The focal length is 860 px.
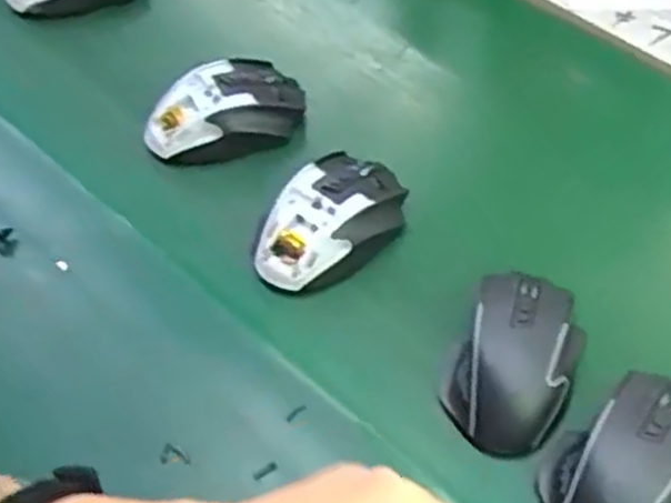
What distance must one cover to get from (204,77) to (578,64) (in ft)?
1.092

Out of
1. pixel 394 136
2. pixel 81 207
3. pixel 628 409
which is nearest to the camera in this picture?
pixel 628 409

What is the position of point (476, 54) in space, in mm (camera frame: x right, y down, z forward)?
(130, -181, 796)

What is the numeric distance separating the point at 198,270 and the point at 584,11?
39.8cm

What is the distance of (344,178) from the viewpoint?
572 millimetres

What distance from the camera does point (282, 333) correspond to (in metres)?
0.547

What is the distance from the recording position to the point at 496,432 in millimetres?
474

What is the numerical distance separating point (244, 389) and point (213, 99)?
8.51 inches

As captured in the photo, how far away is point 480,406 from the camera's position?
1.562 feet

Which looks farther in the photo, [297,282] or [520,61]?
[520,61]

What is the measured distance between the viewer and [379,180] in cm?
58.9

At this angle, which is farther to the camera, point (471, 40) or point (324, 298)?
point (471, 40)

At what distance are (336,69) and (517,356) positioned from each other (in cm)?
31.5

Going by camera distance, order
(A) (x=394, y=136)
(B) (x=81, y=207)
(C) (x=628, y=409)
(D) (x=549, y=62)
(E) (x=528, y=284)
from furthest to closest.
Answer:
(D) (x=549, y=62)
(A) (x=394, y=136)
(B) (x=81, y=207)
(E) (x=528, y=284)
(C) (x=628, y=409)

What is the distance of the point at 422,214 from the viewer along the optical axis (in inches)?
27.18

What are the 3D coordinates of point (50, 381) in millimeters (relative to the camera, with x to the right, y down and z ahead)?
(-170, 78, 527)

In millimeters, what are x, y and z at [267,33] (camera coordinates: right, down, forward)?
(-56, -181, 733)

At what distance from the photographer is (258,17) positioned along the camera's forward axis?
0.743 m

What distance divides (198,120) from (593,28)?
13.41 inches

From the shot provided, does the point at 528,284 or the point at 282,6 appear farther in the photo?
the point at 282,6

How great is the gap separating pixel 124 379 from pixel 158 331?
3.6cm

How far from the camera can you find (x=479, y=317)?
0.500 metres

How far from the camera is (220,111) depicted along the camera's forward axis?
2.042 feet
